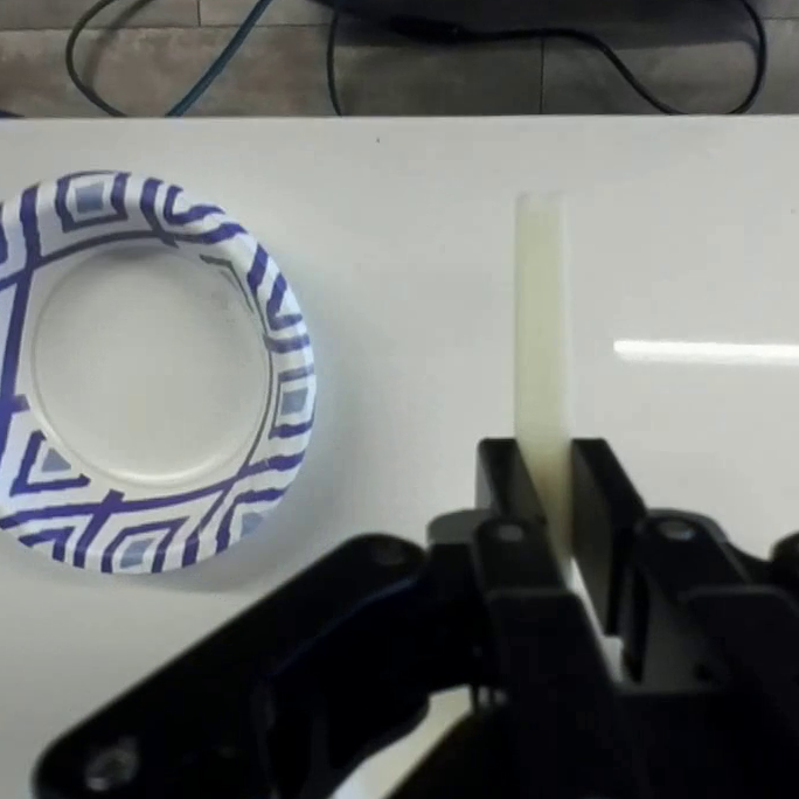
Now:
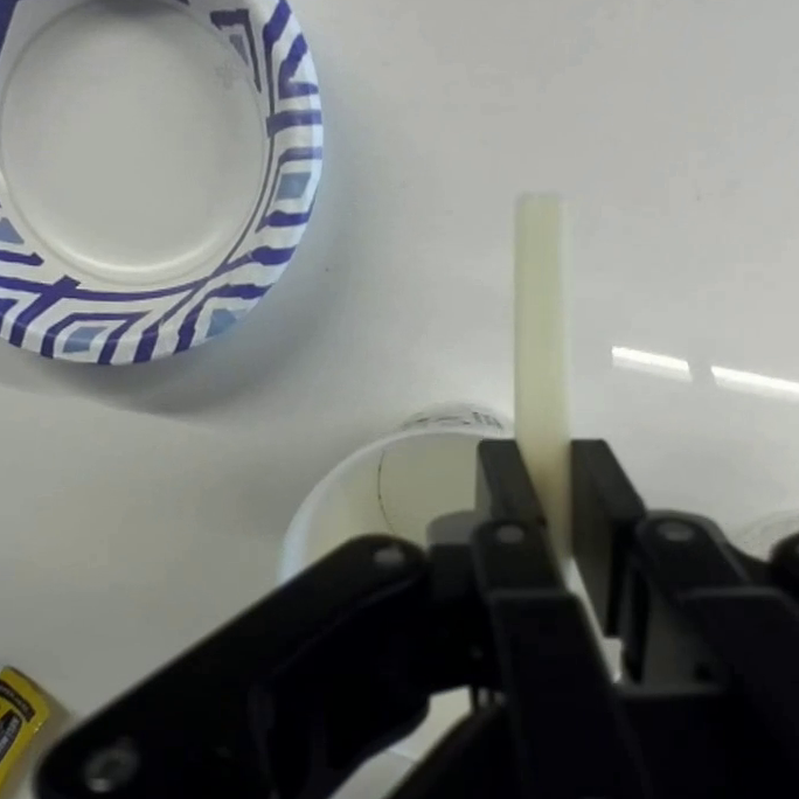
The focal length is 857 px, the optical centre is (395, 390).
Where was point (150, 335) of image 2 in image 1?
[192, 543]
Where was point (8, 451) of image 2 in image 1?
[85, 643]
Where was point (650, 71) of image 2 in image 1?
[590, 235]
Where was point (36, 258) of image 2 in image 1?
[84, 479]
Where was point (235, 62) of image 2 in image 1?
[227, 288]
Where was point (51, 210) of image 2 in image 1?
[90, 435]
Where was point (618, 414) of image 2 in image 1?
hidden
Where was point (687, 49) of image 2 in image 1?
[619, 211]
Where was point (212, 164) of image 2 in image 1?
[221, 374]
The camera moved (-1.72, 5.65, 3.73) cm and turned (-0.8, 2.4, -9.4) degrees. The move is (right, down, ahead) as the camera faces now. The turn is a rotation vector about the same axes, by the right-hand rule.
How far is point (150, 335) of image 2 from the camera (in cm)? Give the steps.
In image 1: (192, 543)
Lens distortion: small
With the camera's turn undone = (192, 543) rotated by (0.8, -2.4, 9.4) degrees = (133, 494)
Parallax in y = 494 − 335 = 159 px
Pixels from centre = 494 − 390 = 104 px
Depth = (focal length × move down − pixels from centre × move ahead) / parallax = (857 × 5.65 − 104 × 3.73) / 159 = (4842.05 − 387.92) / 159 = 4454.13 / 159 = 28.0 cm
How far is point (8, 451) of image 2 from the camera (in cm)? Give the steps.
In image 1: (85, 643)
Lens distortion: small
With the camera's turn undone = (85, 643) rotated by (0.8, -2.4, 9.4) degrees = (8, 577)
Parallax in y = 577 − 451 = 126 px
Pixels from centre = 577 − 390 = 187 px
Depth = (focal length × move down − pixels from centre × move ahead) / parallax = (857 × 5.65 − 187 × 3.73) / 126 = (4842.05 − 697.51) / 126 = 4144.54 / 126 = 32.9 cm
